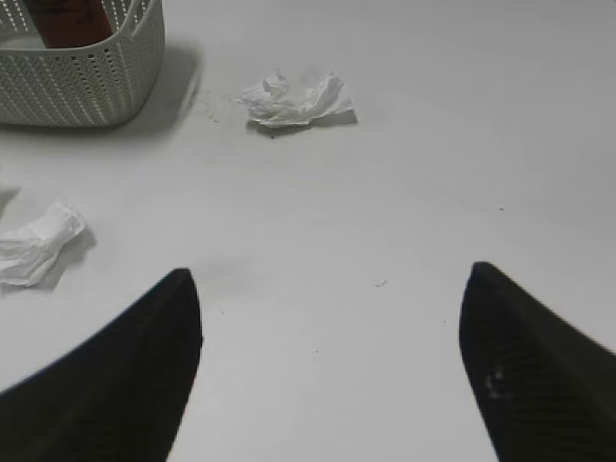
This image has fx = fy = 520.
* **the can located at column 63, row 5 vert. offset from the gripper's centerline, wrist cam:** 0.045 m up
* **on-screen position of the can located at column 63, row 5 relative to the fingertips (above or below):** above
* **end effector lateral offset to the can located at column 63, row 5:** 0.198 m left
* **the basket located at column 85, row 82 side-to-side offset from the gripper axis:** 0.181 m left
